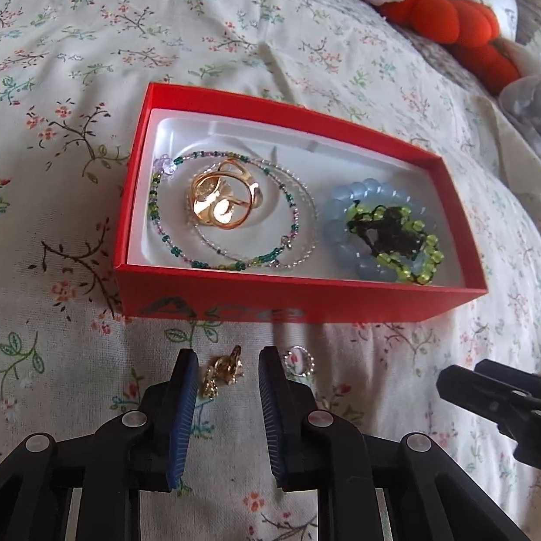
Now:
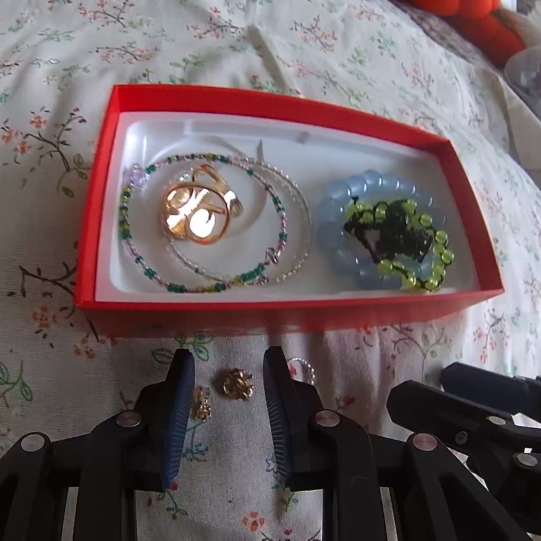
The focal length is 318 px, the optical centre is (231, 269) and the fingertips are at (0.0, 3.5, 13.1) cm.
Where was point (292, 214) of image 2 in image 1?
[301, 211]
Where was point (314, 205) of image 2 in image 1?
[321, 205]
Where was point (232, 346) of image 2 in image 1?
[240, 330]
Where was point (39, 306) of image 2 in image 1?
[59, 280]
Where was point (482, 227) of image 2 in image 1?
[470, 239]
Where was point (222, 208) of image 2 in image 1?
[242, 200]
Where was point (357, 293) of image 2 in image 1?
[358, 283]
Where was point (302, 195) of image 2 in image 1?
[310, 196]
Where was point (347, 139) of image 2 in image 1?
[352, 150]
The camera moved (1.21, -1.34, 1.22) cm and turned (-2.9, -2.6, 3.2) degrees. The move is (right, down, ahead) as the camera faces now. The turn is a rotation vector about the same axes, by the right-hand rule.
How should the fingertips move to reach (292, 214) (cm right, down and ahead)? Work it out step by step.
In image 1: (301, 211)
Lens distortion: small
Without the rotation = (301, 211) rotated by (2.9, 2.6, -3.2) degrees = (313, 189)
Disparity in y = 189 - 214 = -25 px
Pixels from centre = 189 - 269 = -80 px
Depth = (focal length × move down - pixels from centre × move ahead) / disparity = (318 × (-1.34) - (-80) × 1.22) / (-25) = (-426.12 - (-97.6)) / (-25) = -328.52 / (-25) = 13.1 cm
Right of the camera = (x - centre x) × depth / focal length = (292 - 231) × 13.1 / 318 = 2.5 cm
Down from the camera = (y - centre y) × depth / focal length = (214 - 269) × 13.1 / 318 = -2.3 cm
From the fingertips = (right, down, depth) - fingertips = (2.5, -2.3, 13.1) - (0.0, 3.5, 13.1) = (2.5, -5.8, 0.0) cm
Is that point where the fingertips would close? no
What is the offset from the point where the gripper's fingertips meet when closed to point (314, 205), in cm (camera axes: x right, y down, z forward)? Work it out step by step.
In image 1: (321, 205)
Lens distortion: too large to triangulate
Depth by eye ≈ 13.4 cm
Right of the camera = (x - centre x) × depth / focal length = (314 - 231) × 13.4 / 318 = 3.5 cm
Down from the camera = (y - centre y) × depth / focal length = (205 - 269) × 13.4 / 318 = -2.7 cm
From the fingertips = (right, down, depth) - fingertips = (3.5, -2.7, 13.4) - (0.0, 3.5, 13.1) = (3.5, -6.2, 0.3) cm
Is that point where the fingertips would close? no
